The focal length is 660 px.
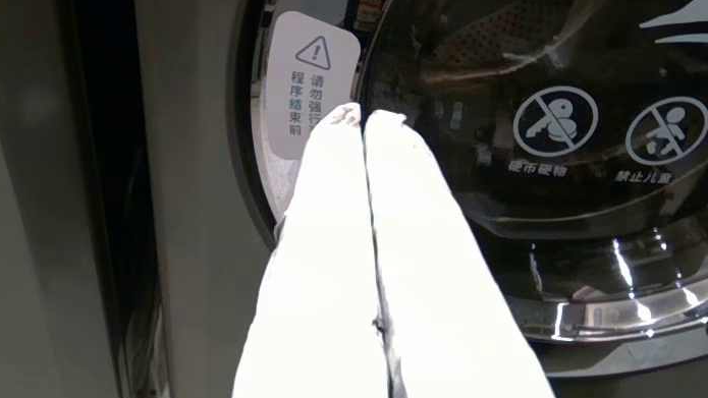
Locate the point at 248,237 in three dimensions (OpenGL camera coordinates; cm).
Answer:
(-7.8, -2.8, -48.5)

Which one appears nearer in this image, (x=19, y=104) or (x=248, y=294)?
(x=19, y=104)

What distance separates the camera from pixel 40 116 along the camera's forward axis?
0.432 m

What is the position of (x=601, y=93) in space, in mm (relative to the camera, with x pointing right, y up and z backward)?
(155, 68, -430)

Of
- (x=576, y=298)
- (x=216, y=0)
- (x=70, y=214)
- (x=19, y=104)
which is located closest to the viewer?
(x=216, y=0)

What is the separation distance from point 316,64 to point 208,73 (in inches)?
2.60

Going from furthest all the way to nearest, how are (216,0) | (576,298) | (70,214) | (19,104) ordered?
1. (576,298)
2. (70,214)
3. (19,104)
4. (216,0)

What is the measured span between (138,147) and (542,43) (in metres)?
0.337

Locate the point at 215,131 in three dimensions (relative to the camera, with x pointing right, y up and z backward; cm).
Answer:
(-9.0, 4.4, -42.3)

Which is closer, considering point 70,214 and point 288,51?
point 288,51

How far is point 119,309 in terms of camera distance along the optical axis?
633 millimetres

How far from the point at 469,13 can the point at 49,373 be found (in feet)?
1.617

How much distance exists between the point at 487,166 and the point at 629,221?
129mm

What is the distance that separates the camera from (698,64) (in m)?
0.423

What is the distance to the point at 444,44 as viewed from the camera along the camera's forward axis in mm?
397

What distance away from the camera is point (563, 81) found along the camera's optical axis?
42.4 centimetres

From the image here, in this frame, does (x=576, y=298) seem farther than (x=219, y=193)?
Yes

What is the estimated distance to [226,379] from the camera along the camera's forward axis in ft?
2.011

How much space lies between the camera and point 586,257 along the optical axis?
541 millimetres

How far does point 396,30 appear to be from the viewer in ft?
1.260

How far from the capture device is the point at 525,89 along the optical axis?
16.78 inches

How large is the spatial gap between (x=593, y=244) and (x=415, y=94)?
211mm

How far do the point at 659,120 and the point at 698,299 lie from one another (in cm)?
19.8
